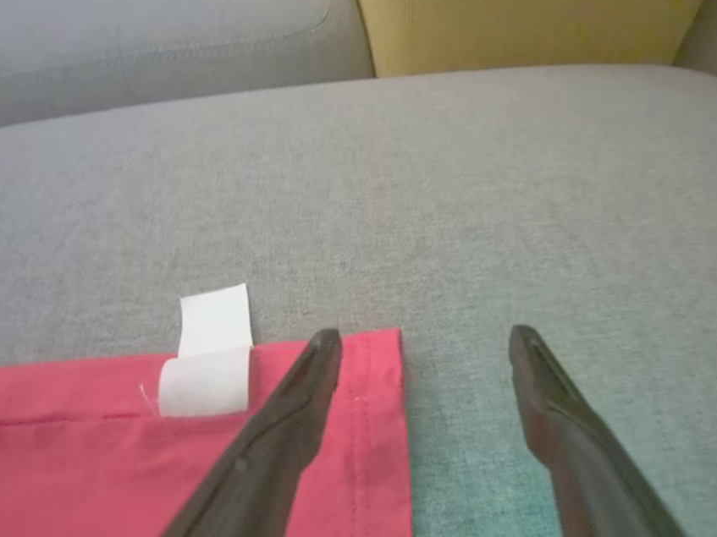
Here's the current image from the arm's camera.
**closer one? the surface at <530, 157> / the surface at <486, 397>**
The surface at <486, 397>

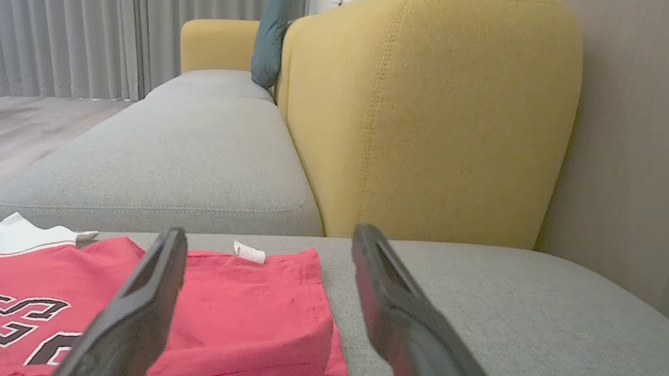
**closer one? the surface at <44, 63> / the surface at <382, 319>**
The surface at <382, 319>

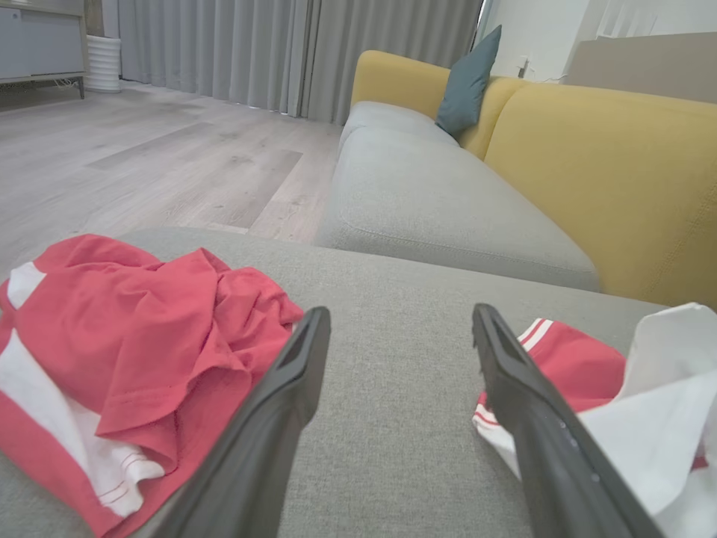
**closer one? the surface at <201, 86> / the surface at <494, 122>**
The surface at <494, 122>

